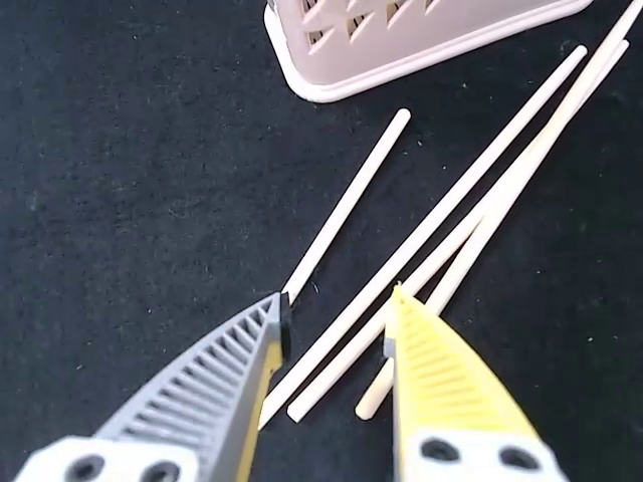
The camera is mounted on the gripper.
Report the depth value at point column 96, row 295. Report lengths in cm. Roughly is fine.
about 18 cm
Point column 157, row 438 is how far from the camera, in cm? Roughly is fine.
about 8 cm
distance from point column 598, row 177 to point column 472, row 432, in cm? Roughly is fine.
about 13 cm
How far does the camera sit from point column 17, row 80, in cm? Roughly is fine.
about 23 cm
Check: point column 414, row 189 nearer than 40 cm to camera?
yes
Tell me the distance between the camera and point column 472, row 432. Report lengths in cm. Roughly is fine.
about 8 cm
Could you estimate how far point column 598, row 177 is from the camera, in cm? Roughly is fine.
about 17 cm
Looking at this photo, what's the depth of point column 403, row 119, in cm? Roughly is fine.
about 19 cm
